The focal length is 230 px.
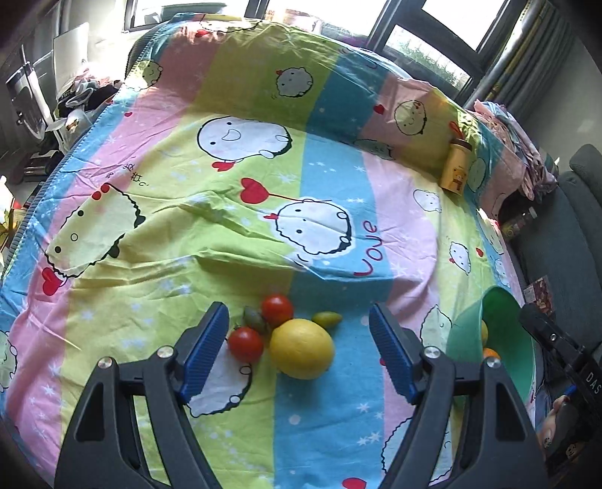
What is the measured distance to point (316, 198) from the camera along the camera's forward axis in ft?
1.056

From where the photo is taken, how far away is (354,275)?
0.245 meters

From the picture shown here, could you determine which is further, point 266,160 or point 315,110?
point 315,110

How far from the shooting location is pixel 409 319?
10.02 inches

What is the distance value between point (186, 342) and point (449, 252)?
426mm

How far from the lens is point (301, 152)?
14.93 inches

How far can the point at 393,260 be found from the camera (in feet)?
0.934

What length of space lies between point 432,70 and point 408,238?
1287mm

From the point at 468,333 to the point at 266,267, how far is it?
0.836 ft

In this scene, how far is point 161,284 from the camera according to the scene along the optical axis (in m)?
0.188

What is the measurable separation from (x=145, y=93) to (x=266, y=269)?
0.444 metres

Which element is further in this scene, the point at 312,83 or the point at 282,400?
the point at 312,83

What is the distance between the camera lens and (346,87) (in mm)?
399

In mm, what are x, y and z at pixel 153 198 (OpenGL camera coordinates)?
(-190, 61, -247)

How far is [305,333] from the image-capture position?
17.9cm

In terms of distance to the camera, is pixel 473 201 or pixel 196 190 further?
pixel 473 201

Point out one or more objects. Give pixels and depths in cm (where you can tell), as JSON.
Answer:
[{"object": "yellow lemon", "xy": [302, 348], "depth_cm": 17.1}, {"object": "green bowl", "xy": [504, 339]}, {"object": "grey sofa", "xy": [564, 245]}]

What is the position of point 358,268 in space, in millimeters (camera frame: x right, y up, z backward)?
(63, -25, -252)
